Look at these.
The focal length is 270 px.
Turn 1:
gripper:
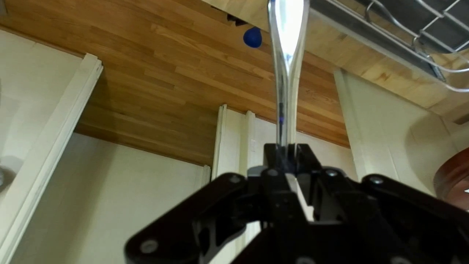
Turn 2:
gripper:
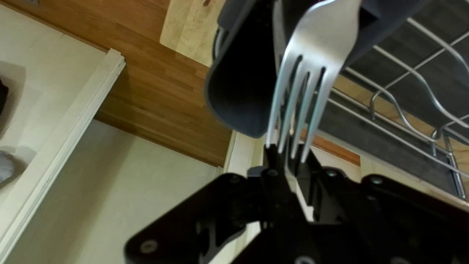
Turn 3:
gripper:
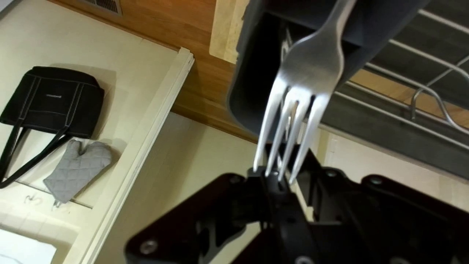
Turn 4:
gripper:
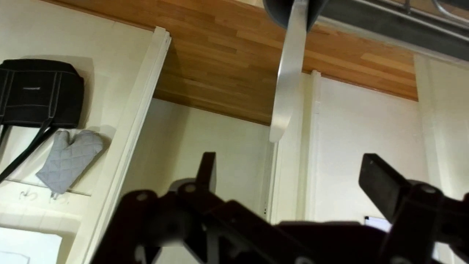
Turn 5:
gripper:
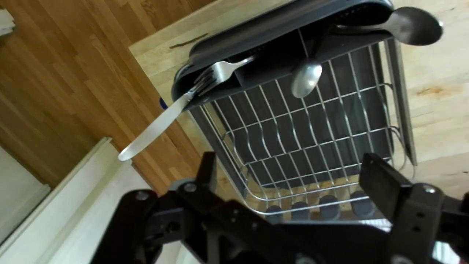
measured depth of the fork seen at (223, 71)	36 centimetres.
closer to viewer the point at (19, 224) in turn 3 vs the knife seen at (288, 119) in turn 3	The knife seen at (288, 119) in turn 3.
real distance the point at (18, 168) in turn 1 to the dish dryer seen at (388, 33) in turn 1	156 centimetres.
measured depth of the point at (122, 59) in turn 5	160 centimetres.
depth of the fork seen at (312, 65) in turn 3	13 centimetres.
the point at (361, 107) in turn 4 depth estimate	189 centimetres.
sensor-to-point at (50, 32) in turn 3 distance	177 centimetres.
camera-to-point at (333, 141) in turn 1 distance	223 centimetres.
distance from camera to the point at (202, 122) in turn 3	276 centimetres.
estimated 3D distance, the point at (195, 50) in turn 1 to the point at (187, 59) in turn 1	9 centimetres.
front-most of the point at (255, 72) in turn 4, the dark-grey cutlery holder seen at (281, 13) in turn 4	The dark-grey cutlery holder seen at (281, 13) in turn 4.
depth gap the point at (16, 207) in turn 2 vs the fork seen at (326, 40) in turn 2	106 centimetres.
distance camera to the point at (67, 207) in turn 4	134 centimetres.
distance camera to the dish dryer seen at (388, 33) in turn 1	36 centimetres.
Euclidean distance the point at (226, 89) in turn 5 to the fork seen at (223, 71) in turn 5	3 centimetres.
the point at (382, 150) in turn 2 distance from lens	25 centimetres.
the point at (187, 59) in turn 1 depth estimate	168 centimetres.
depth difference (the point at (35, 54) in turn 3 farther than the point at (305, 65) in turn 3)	156 centimetres.
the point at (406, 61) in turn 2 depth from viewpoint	23 centimetres.
